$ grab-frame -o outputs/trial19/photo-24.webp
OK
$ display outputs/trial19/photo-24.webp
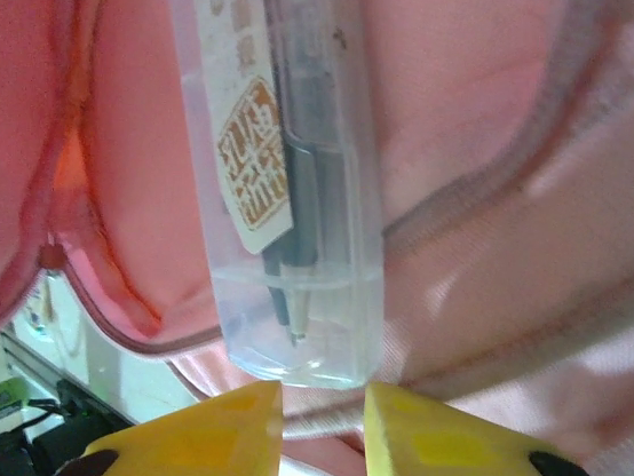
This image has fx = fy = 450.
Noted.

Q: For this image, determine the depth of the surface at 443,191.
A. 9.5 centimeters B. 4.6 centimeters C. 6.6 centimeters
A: A
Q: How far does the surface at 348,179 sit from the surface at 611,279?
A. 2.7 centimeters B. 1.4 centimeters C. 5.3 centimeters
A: C
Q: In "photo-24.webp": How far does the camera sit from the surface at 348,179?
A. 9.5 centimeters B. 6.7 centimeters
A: A
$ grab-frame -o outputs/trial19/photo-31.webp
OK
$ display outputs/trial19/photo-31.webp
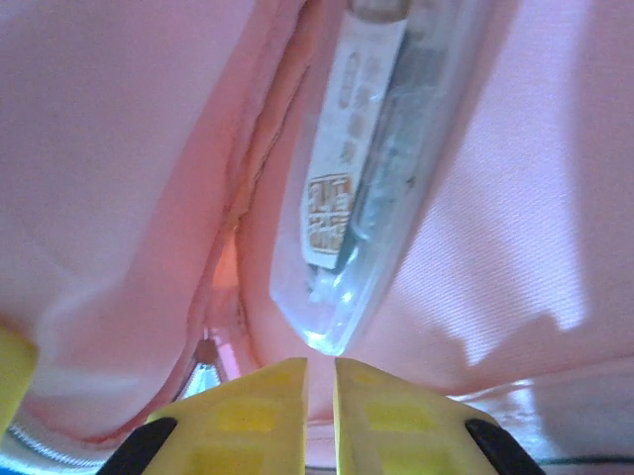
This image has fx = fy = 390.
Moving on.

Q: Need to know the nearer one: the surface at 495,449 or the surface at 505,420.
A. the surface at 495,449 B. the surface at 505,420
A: A
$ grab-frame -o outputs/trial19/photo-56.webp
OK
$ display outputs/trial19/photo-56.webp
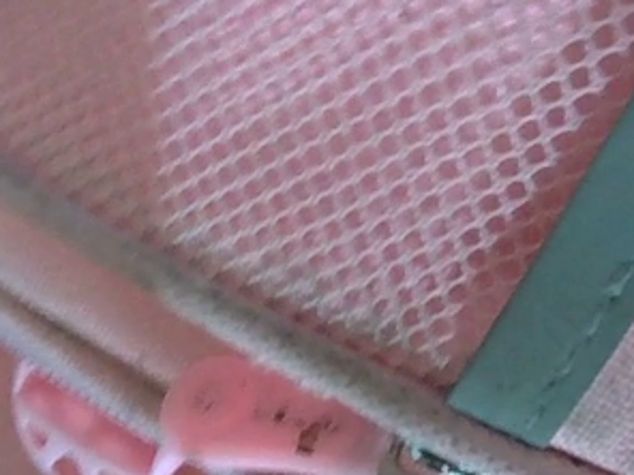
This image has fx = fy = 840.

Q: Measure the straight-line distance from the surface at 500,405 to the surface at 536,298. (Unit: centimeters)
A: 1.1 centimeters
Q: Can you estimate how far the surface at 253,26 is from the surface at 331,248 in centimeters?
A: 2.1 centimeters
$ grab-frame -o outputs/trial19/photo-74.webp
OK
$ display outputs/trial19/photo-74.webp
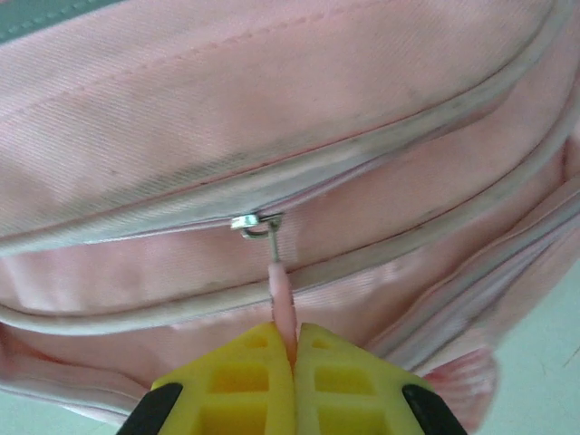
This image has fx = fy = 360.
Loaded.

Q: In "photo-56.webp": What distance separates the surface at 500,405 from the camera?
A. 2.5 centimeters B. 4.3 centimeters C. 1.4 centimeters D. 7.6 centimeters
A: D
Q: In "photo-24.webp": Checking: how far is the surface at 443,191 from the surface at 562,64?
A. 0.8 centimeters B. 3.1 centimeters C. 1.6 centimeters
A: B
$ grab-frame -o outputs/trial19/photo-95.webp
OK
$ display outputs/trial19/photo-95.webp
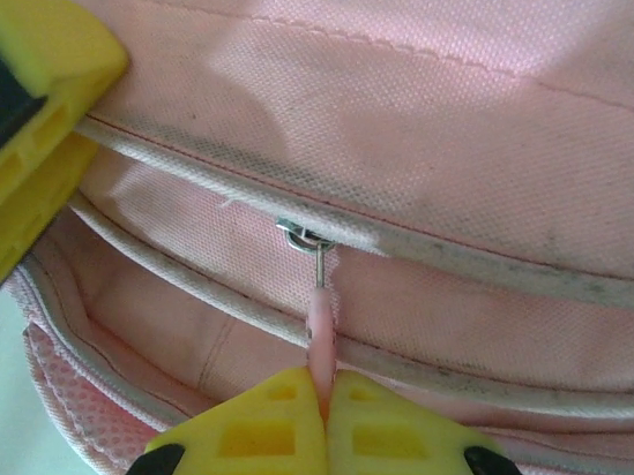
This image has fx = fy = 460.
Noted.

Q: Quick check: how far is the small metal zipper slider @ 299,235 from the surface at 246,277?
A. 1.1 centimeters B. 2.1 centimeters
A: B
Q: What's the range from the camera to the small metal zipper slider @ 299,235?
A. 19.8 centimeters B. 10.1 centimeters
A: B
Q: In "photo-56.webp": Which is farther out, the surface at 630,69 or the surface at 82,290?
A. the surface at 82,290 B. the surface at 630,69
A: A
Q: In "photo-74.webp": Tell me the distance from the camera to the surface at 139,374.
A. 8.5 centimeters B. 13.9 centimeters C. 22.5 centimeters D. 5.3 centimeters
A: B
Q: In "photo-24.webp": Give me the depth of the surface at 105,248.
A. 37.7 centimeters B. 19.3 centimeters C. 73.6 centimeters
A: B
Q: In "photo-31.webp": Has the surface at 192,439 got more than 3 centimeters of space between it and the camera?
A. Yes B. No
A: A
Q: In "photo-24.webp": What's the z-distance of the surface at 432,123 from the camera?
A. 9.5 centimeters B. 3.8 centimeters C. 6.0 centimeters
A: A
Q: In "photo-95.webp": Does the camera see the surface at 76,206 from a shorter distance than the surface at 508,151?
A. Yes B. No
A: B
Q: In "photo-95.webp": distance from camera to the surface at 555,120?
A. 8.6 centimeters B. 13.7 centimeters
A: A
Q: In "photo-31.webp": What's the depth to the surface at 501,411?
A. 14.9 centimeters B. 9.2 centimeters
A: B
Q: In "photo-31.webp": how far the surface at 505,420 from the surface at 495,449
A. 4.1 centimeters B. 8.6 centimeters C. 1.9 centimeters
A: A
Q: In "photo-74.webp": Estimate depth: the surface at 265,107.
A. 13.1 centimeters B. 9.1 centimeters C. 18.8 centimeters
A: B
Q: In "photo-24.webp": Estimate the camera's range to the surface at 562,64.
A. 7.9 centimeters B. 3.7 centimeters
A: A
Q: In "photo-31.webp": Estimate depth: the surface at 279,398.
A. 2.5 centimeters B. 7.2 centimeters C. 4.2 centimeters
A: B
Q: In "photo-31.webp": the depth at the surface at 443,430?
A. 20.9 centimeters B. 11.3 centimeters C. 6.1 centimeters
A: C
